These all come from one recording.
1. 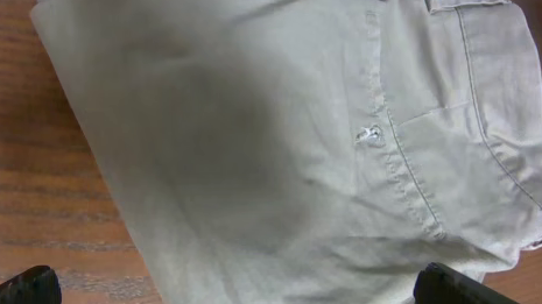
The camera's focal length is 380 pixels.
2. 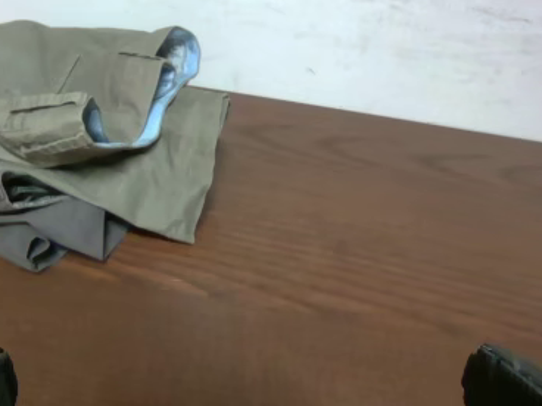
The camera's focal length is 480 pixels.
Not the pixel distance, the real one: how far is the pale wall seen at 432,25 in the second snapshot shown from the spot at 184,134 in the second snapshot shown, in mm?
350
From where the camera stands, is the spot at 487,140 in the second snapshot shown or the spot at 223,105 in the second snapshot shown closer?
spot at 223,105 in the second snapshot shown
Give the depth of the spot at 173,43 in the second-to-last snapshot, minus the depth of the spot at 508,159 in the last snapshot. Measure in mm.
-361
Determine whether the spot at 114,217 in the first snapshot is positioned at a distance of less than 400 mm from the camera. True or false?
true
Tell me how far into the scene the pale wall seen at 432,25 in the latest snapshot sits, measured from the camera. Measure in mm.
563
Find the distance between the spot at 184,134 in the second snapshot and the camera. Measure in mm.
377
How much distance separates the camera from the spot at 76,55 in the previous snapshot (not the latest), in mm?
178
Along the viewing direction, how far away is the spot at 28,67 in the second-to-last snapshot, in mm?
175
